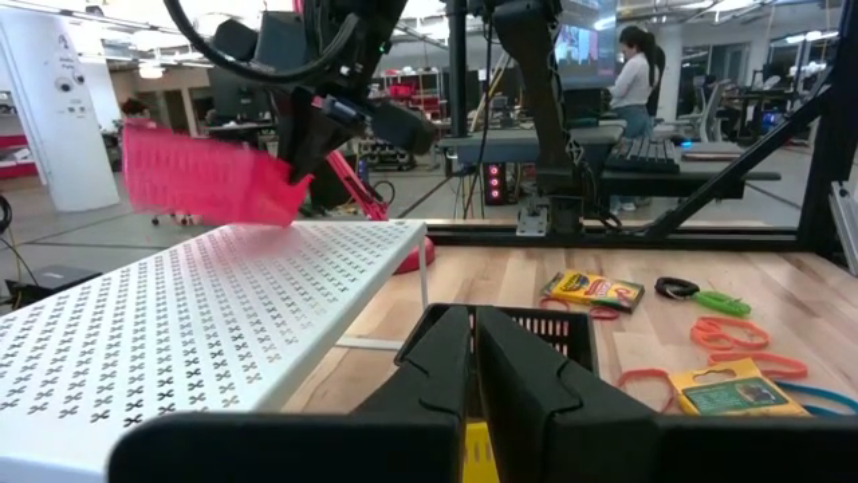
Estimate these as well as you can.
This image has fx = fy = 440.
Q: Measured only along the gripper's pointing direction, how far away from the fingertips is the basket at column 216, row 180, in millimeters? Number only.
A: 231
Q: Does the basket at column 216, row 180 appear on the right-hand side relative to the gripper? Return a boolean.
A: False
